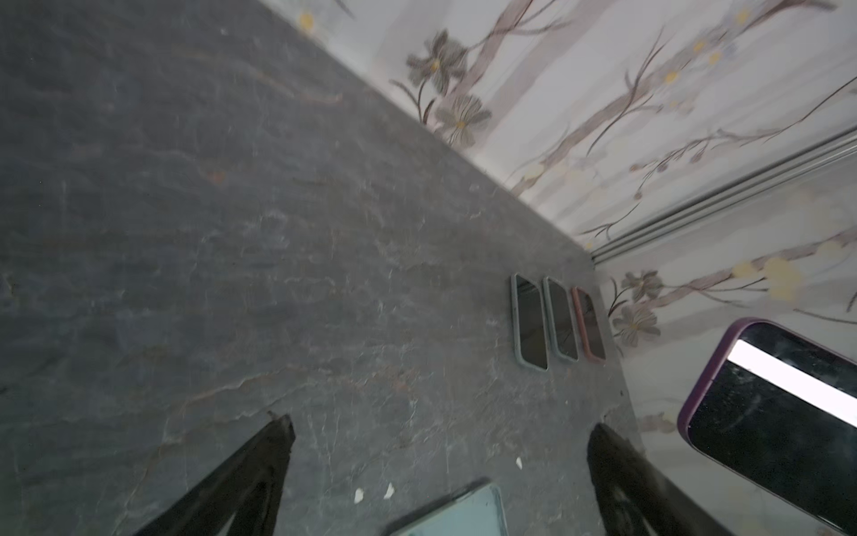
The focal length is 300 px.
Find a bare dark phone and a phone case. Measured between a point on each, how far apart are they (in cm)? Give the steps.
Bare dark phone: at (587, 320), depth: about 65.0 cm
Phone case: at (546, 282), depth: about 59.7 cm
Difference across the image: about 13.6 cm
Depth difference = 65.0 - 59.7 = 5.3 cm
Distance = sqrt(difference across the image^2 + depth difference^2) = sqrt(13.6^2 + 5.3^2) = 14.6 cm
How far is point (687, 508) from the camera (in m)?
0.062
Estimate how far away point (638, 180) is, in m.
0.712
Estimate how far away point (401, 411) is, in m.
0.303
